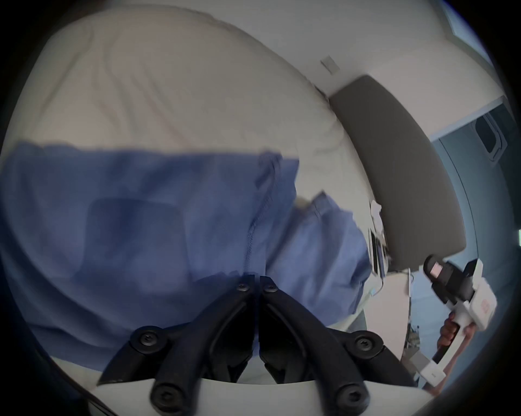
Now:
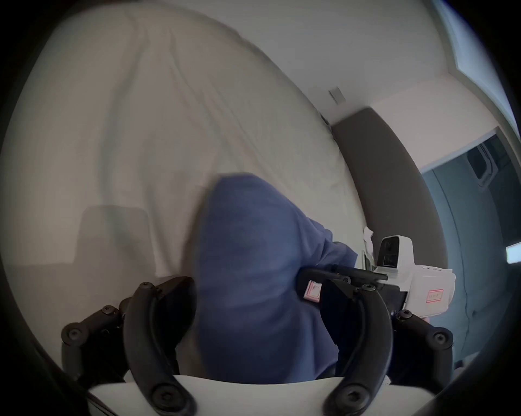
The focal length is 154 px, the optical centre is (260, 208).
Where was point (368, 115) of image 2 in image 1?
[367, 83]
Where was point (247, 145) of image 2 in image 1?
[156, 98]
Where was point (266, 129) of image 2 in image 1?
[202, 82]
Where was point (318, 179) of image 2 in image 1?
[292, 136]
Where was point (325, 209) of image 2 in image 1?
[301, 171]
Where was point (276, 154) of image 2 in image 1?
[207, 103]
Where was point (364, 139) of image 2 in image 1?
[364, 107]
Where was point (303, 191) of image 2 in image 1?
[252, 144]
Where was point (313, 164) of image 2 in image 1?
[286, 120]
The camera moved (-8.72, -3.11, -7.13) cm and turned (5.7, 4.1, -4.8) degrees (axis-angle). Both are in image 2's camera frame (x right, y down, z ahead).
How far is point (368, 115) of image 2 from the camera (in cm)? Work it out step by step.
Same point in image 1: (367, 83)
Lens distortion: too large to triangulate
Depth: about 101.9 cm
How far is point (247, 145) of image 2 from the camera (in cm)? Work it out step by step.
Same point in image 1: (156, 98)
Lens distortion: too large to triangulate
Depth: about 17.9 cm
